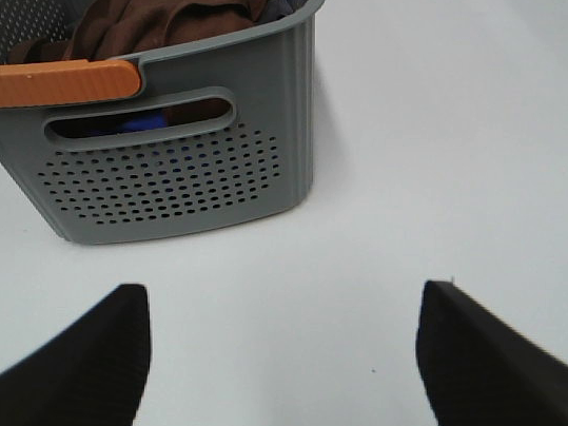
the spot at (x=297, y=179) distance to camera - 424 millimetres.
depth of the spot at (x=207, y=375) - 375 millimetres.
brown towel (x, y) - (x=191, y=6)
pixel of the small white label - Not in view.
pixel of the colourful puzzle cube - No colourful puzzle cube in view.
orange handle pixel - (x=43, y=81)
